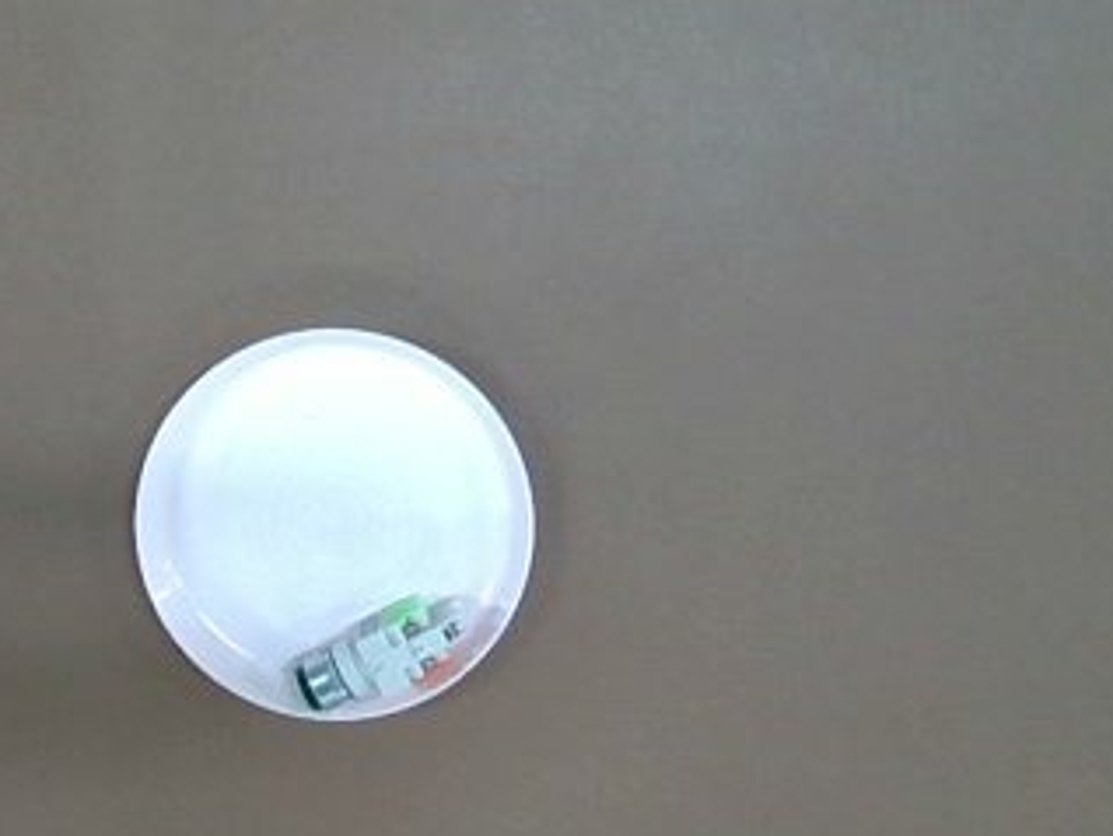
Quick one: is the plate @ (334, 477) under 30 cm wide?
Yes
